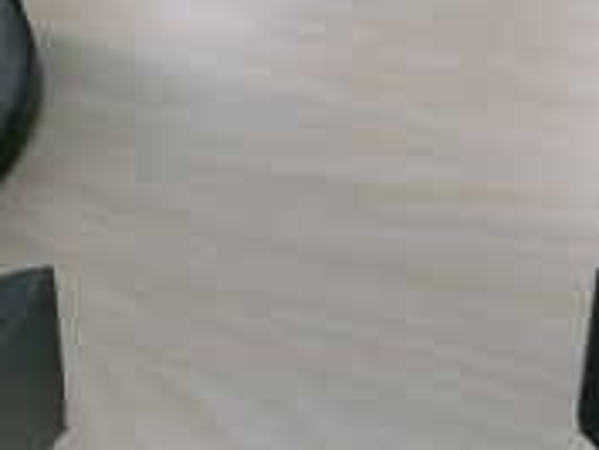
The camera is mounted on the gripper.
Q: What is the depth value of the point at [76, 11]?
A: about 13.6 in
Q: Depth to the point at [302, 282], please.
A: about 9.5 in
Q: What is the depth value of the point at [197, 302]?
A: about 9.4 in
Q: Checking: how far is the point at [258, 140] from the point at [76, 11]?
A: about 5.1 in
